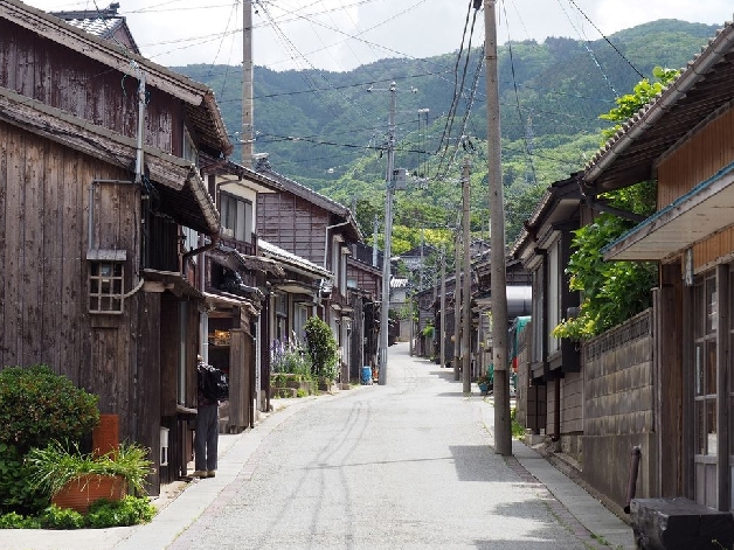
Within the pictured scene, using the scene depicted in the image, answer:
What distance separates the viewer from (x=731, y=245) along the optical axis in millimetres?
11776

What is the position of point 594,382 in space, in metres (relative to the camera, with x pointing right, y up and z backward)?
(3.42, -1.62, -18.80)

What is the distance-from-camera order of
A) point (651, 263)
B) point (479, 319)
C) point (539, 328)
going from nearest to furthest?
point (651, 263) → point (539, 328) → point (479, 319)

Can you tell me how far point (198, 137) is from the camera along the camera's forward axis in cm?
2456

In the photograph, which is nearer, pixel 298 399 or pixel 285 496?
pixel 285 496

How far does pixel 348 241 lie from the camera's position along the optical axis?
182ft

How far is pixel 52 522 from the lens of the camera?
14302 mm

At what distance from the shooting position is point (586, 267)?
1764 cm

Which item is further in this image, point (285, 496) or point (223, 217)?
point (223, 217)

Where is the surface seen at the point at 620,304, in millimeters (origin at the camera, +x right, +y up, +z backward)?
(3445, -398, -17028)

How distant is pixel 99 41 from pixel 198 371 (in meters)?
5.48

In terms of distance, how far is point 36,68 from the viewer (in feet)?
68.0

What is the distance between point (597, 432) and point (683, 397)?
4.62 m

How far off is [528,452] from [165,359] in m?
10.1

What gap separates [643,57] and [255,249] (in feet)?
145

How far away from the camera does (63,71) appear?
824 inches

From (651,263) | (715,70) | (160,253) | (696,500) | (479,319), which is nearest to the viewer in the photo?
(715,70)

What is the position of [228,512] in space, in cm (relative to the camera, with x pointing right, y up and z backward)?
(-173, -296, -1562)

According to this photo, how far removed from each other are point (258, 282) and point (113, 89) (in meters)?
14.8

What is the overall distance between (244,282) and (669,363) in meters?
20.7

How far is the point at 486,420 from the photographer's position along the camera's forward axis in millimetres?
31873

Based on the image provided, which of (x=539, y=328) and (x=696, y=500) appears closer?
(x=696, y=500)

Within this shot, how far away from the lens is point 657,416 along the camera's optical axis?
14.1 meters
